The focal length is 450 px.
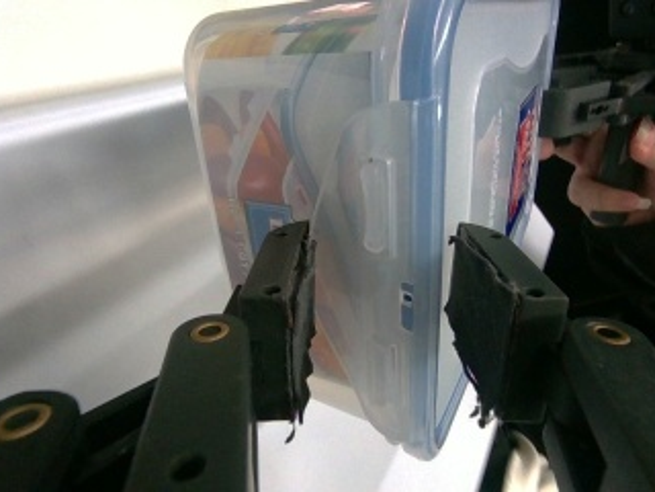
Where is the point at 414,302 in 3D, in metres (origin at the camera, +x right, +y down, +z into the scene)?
(0.020, 0.013, 0.100)

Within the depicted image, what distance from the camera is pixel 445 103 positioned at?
0.284ft

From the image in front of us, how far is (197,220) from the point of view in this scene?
0.215 m

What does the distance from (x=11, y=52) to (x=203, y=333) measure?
17.6 cm

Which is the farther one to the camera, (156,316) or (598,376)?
(156,316)

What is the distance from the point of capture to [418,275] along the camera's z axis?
98 millimetres

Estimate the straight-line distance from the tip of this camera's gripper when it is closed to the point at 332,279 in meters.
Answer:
0.015

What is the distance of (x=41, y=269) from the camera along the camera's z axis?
0.163 meters

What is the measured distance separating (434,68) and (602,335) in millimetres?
56

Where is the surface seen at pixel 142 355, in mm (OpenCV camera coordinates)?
(-70, 42, 170)

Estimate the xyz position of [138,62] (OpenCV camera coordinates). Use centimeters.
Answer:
(-9.2, -9.0, 21.9)

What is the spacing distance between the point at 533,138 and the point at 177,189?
17.5 cm

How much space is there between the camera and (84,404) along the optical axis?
15.2 cm

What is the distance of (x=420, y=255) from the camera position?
96mm

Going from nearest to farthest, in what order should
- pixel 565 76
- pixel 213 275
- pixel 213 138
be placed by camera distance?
1. pixel 213 138
2. pixel 213 275
3. pixel 565 76

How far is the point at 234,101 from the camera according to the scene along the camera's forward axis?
11.8 cm

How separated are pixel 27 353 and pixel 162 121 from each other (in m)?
0.128

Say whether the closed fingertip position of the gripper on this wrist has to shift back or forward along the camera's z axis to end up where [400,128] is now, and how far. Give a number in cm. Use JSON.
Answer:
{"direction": "back", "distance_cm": 2.6}

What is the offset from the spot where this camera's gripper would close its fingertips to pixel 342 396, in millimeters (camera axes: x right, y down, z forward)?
(-8, 43, 35)

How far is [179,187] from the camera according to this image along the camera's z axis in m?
0.217

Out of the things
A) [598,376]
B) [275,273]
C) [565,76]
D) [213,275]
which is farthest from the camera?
[565,76]

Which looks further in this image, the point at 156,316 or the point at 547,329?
the point at 156,316

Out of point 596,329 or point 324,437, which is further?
point 324,437

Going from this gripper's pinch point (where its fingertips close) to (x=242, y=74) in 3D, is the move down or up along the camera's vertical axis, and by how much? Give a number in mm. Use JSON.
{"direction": "up", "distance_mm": 51}

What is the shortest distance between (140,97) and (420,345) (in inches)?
7.58

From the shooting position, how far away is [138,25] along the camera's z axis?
0.230m

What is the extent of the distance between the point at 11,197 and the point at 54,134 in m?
0.037
